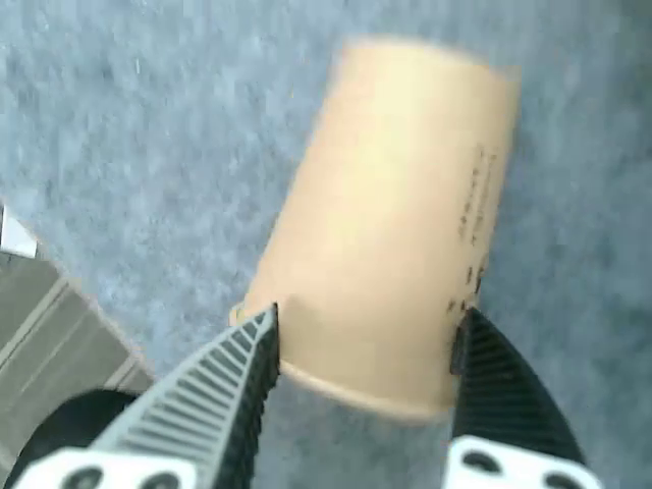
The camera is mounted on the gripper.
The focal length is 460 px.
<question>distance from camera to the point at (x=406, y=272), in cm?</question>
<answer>12.7 cm</answer>
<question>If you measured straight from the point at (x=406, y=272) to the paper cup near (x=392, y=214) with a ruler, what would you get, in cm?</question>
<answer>1.7 cm</answer>
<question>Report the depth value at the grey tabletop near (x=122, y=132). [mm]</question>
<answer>180 mm</answer>
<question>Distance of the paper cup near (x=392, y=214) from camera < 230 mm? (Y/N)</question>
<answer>Y</answer>
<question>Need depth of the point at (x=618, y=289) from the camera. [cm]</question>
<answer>16.3 cm</answer>
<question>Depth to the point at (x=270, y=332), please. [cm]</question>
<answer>11.4 cm</answer>
